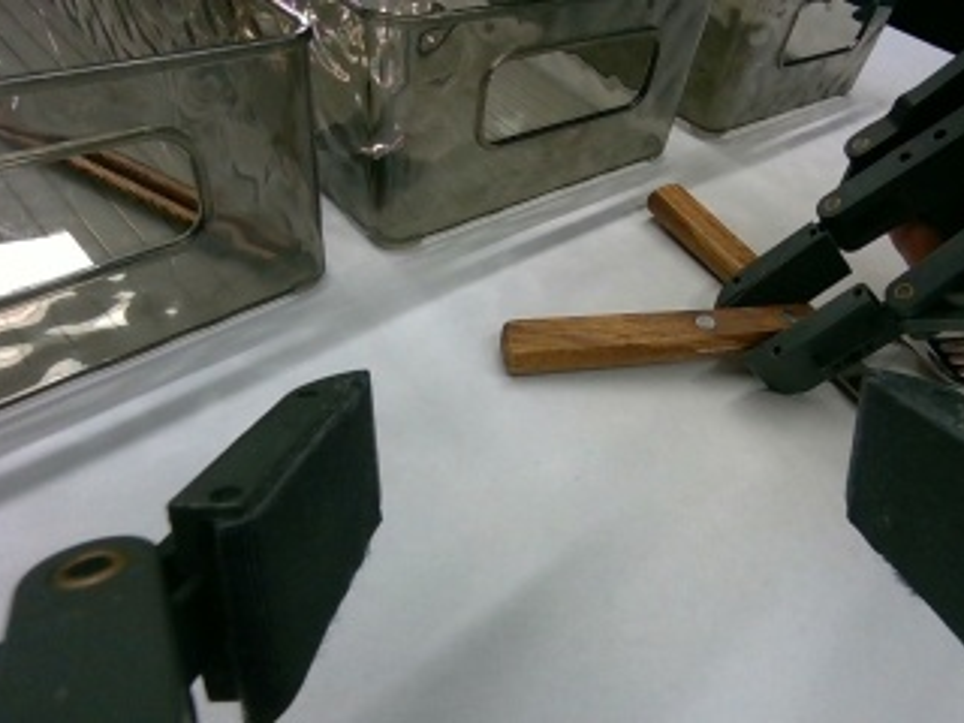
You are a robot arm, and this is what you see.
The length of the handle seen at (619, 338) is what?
About 8.6 cm, I think.
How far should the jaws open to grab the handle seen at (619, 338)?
Somewhere near 1.5 cm.
